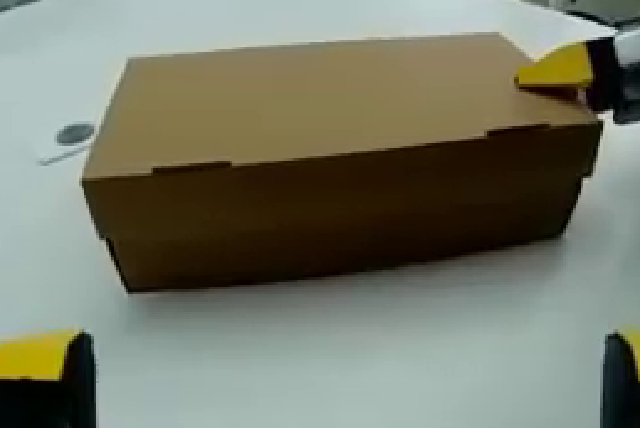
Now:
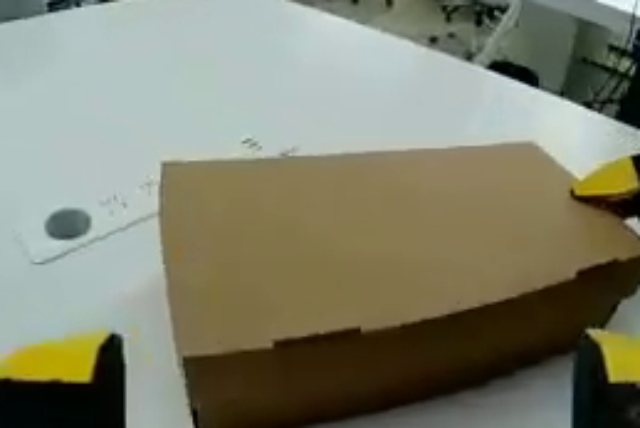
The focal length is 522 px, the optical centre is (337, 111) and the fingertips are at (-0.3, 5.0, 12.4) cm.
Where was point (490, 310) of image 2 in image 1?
[386, 161]
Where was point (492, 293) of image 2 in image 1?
[388, 144]
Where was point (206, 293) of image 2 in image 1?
[123, 139]
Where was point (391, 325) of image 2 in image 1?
[266, 161]
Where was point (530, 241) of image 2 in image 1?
[451, 107]
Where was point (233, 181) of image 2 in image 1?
[188, 68]
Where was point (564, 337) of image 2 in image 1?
[521, 222]
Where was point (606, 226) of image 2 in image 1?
[555, 111]
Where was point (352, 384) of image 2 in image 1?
[272, 238]
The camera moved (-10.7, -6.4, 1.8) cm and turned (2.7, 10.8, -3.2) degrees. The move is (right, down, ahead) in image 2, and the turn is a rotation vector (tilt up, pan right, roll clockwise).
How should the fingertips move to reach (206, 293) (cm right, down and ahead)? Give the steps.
In image 1: (123, 139)
Lens distortion: significant, but it mostly cancels in the depth
Corrected for the turn = (123, 139) rotated by (-2.7, -10.8, 3.2) degrees = (-6, 152)
Shift in x = -6 - 206 = -212 px
Pixels from centre = -6 - 337 = -343 px
Depth = (focal length * move right - pixels from centre * move ahead) / shift = (522 * (-10.7) - (-343) * 1.8) / (-212) = (-5585.4 - (-617.4)) / (-212) = -4968 / (-212) = 23.4 cm
Right of the camera: about -6.3 cm
Down from the camera: about 8.7 cm
From the fingertips = (right, down, depth) - fingertips = (-6.3, 8.7, 23.4) - (-0.3, 5.0, 12.4) = (-6.0, 3.7, 11.0) cm
Between the fingers? no
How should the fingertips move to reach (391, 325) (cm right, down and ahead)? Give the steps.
In image 1: (266, 161)
Lens distortion: significant, but it mostly cancels in the depth
Corrected for the turn = (266, 161) rotated by (-2.7, -10.8, 3.2) degrees = (158, 182)
Shift in x = 158 - 391 = -233 px
Pixels from centre = 158 - 337 = -179 px
Depth = (focal length * move right - pixels from centre * move ahead) / shift = (522 * (-10.7) - (-179) * 1.8) / (-233) = (-5585.4 - (-322.2)) / (-233) = -5263.2 / (-233) = 22.6 cm
Right of the camera: about 2.5 cm
Down from the camera: about 9.9 cm
From the fingertips = (right, down, depth) - fingertips = (2.5, 9.9, 22.6) - (-0.3, 5.0, 12.4) = (2.8, 4.9, 10.2) cm
Between the fingers? no
